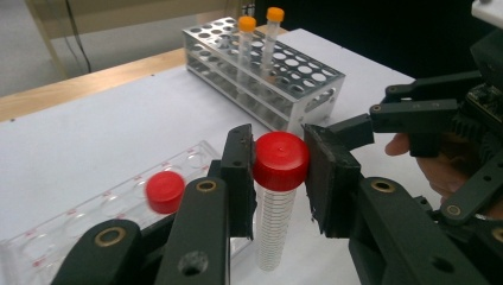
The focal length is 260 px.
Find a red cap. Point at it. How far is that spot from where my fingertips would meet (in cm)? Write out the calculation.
Where the fingertips would meet: pixel (274, 157), depth ≈ 11.2 cm
Red cap: pixel (281, 159), depth ≈ 9.5 cm
Forward = object depth − fingertip depth = 9.5 − 11.2 = -1.7 cm
Right of the fingertips ≈ 0.1 cm
Down from the fingertips ≈ 0.0 cm
Distance = √(forward² + right² + down²) = √((-1.7)² + 0.1² + 0.0²) = 1.7 cm
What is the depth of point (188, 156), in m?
0.22
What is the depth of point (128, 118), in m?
0.36
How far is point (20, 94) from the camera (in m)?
0.41
